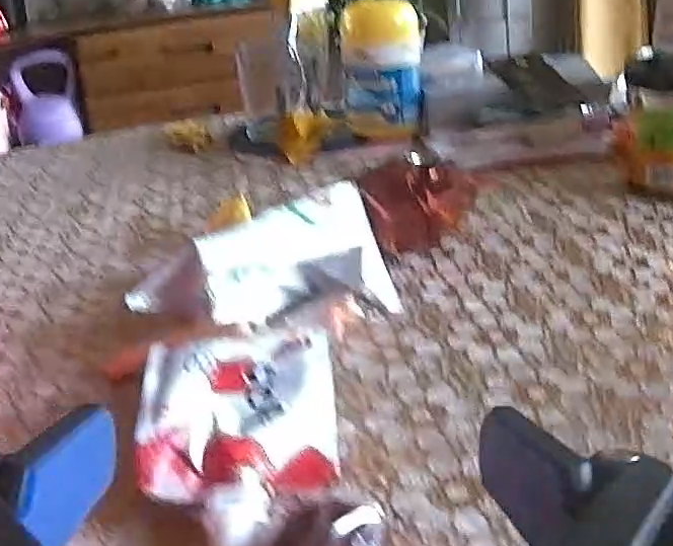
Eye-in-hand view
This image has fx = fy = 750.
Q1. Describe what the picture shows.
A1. A gripper with a blue jaw and a black jaw reaches over a patterned brown surface scattered with crumpled wrappers and packets, with containers and wooden drawers behind.

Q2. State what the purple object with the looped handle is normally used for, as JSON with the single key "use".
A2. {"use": "strength training and exercise"}

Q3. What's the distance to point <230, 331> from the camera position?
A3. 29.4 centimeters

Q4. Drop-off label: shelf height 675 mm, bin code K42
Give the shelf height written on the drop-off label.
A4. 675 mm

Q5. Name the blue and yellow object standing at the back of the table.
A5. a canister with a yellow lid

